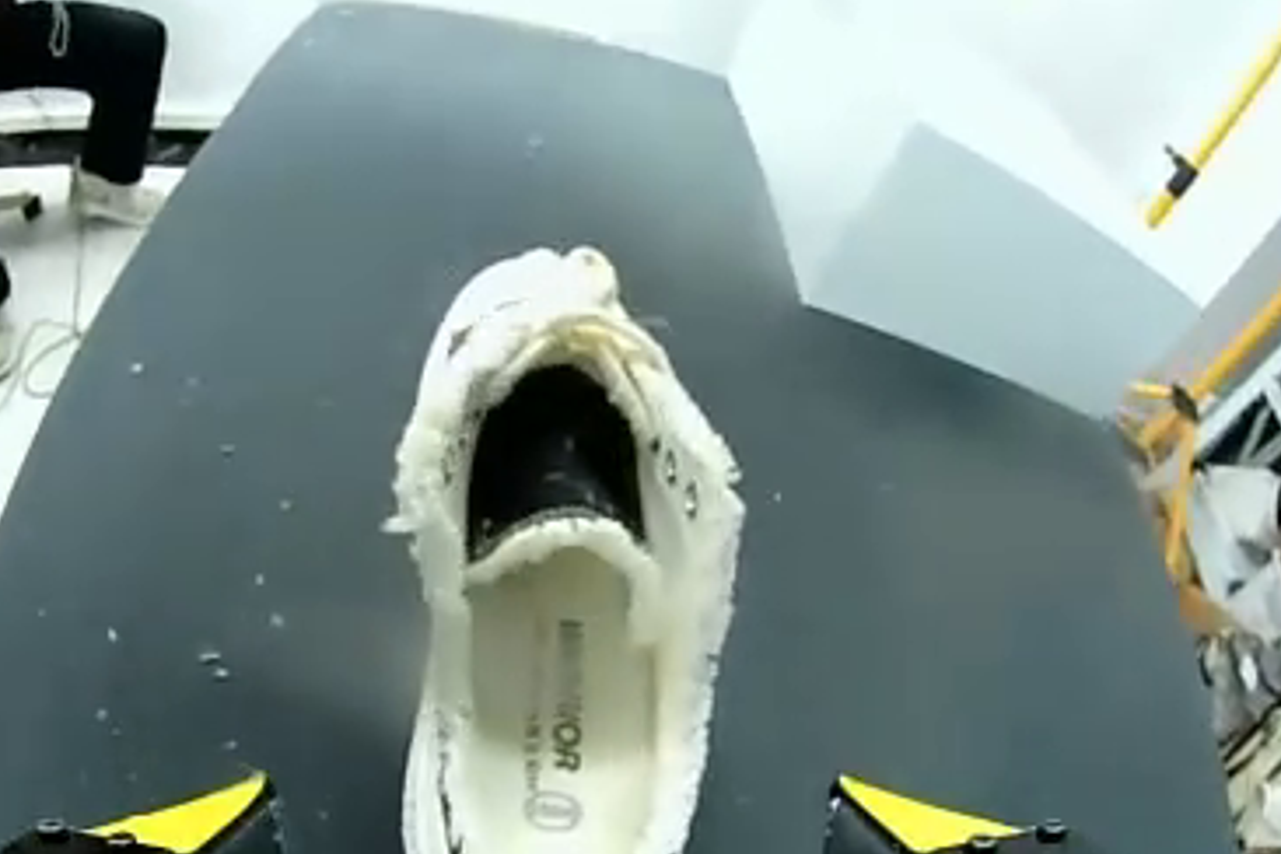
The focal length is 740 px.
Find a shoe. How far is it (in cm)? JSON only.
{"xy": [568, 502], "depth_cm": 19.6}
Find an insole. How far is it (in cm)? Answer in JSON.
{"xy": [551, 764], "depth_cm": 21.6}
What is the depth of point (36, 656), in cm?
20.5
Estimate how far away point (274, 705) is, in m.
0.222
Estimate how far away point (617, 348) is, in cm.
22.4
